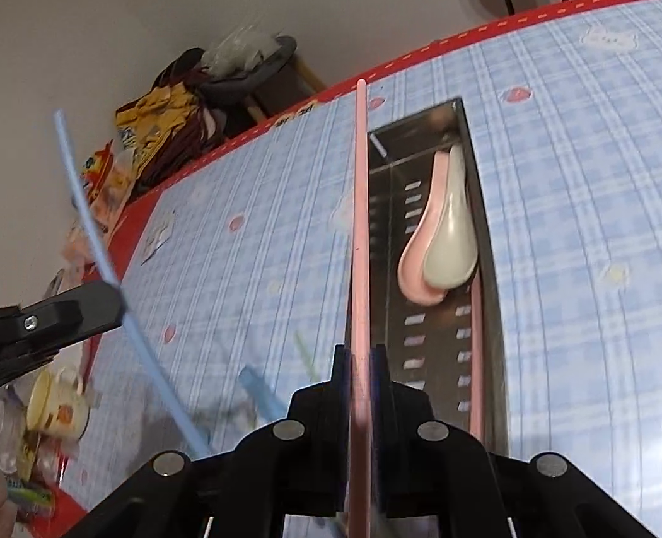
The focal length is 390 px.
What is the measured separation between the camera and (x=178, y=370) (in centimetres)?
39.4

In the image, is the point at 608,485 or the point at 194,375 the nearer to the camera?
the point at 608,485

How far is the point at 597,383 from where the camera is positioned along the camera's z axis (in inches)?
6.63

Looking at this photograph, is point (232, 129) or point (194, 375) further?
point (232, 129)

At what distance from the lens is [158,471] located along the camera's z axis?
0.217 feet

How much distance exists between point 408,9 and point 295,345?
1.123 m

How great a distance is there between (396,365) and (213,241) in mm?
326

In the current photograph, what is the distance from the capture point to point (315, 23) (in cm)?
107.0

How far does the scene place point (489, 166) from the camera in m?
0.290

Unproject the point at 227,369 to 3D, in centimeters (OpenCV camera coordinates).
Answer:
(-9.8, 9.5, 34.8)

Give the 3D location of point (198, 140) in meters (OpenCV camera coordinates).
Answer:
(-0.335, -0.316, 0.897)

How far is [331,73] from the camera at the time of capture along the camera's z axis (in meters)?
1.215

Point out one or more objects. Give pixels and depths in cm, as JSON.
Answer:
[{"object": "pink spoon", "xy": [413, 272], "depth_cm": 25.2}, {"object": "tray", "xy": [486, 245], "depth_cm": 21.1}, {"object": "white spoon", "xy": [452, 245], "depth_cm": 25.1}, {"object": "pink chopstick", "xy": [360, 245], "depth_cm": 14.9}]

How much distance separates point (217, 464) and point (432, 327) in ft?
0.646

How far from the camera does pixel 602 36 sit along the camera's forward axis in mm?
279

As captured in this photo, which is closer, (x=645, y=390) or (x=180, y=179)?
(x=645, y=390)

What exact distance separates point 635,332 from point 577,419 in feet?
0.195

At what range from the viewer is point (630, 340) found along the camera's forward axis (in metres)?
0.166
